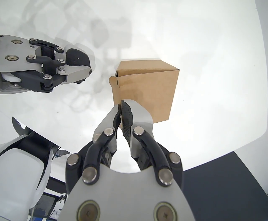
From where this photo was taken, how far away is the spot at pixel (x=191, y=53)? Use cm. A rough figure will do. 19 centimeters
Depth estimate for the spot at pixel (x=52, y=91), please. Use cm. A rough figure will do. 23 centimeters
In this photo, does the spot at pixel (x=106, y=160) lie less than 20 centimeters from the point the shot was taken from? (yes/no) yes
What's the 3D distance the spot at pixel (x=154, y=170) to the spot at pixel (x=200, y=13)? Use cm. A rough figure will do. 24 centimeters
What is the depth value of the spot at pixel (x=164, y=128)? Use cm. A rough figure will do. 29 centimeters
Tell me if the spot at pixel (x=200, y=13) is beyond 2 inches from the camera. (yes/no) yes
